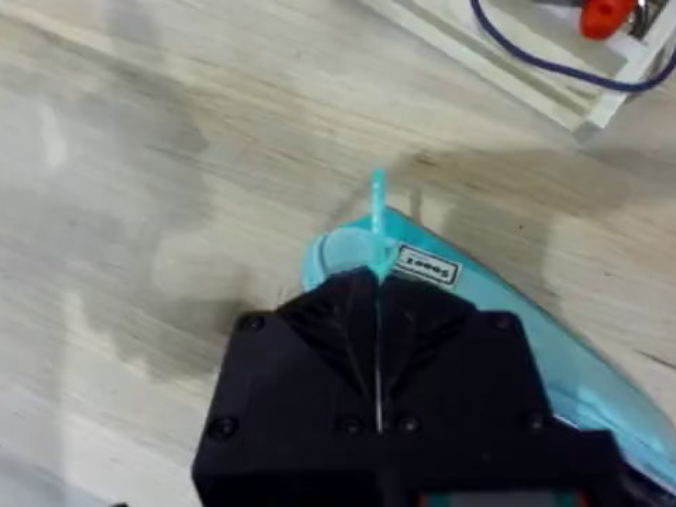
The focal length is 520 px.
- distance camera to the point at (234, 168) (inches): 12.8
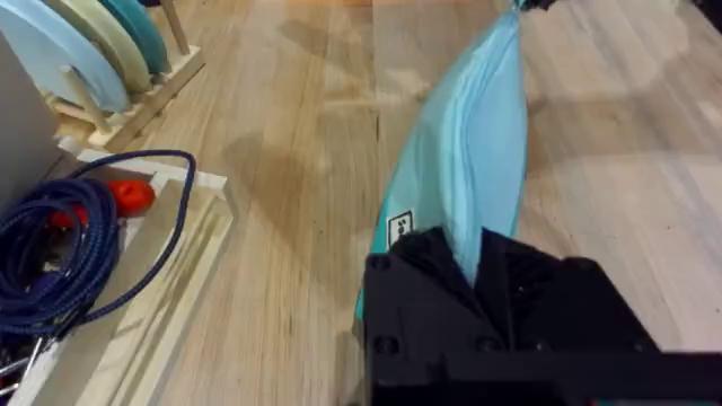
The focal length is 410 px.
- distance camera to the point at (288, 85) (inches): 14.3
